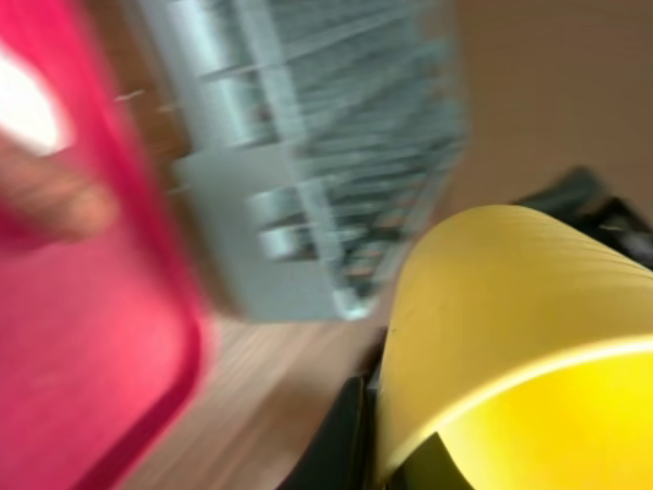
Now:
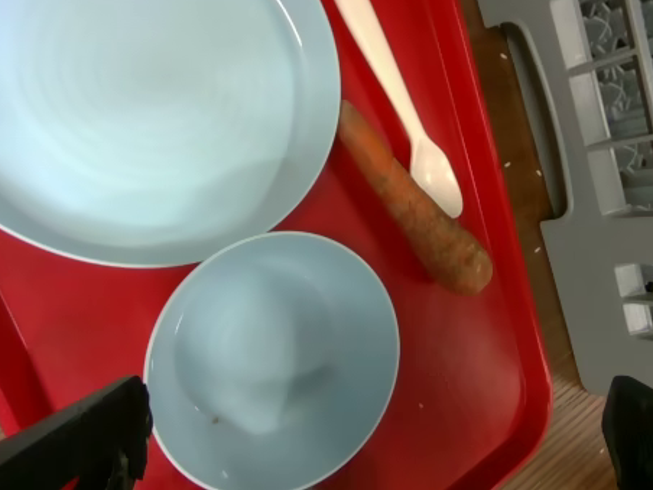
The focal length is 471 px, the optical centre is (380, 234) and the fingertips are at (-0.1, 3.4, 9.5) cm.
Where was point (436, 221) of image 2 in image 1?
[14, 156]
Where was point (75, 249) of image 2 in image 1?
out of view
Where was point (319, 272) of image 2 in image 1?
out of view
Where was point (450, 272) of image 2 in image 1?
[42, 217]
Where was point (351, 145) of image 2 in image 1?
out of view
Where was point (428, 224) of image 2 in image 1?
out of view
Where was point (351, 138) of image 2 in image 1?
out of view
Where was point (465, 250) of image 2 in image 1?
[66, 189]
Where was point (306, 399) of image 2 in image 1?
out of view
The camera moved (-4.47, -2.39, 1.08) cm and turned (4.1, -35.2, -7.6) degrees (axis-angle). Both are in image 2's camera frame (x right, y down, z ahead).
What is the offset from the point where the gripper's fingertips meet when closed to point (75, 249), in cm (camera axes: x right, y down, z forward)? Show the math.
Same point in image 1: out of view, so can't triangulate
Depth by eye ≈ 19.6 cm
Right of the camera = (x - centre x) · depth / focal length = (75 - 380) · 19.6 / 471 = -12.7 cm
Down from the camera = (y - centre y) · depth / focal length = (249 - 234) · 19.6 / 471 = 0.6 cm
From the fingertips = (right, down, depth) - fingertips = (-12.7, 0.6, 19.6) - (-0.1, 3.4, 9.5) = (-12.6, -2.8, 10.1) cm
Between the fingers? no
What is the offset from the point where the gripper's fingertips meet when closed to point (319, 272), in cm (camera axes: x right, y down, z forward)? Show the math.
Same point in image 1: out of view, so can't triangulate
Depth by eye ≈ 25.0 cm
Right of the camera = (x - centre x) · depth / focal length = (319 - 380) · 25.0 / 471 = -3.2 cm
Down from the camera = (y - centre y) · depth / focal length = (272 - 234) · 25.0 / 471 = 2.0 cm
From the fingertips = (right, down, depth) - fingertips = (-3.2, 2.0, 25.0) - (-0.1, 3.4, 9.5) = (-3.1, -1.4, 15.5) cm
Between the fingers? no
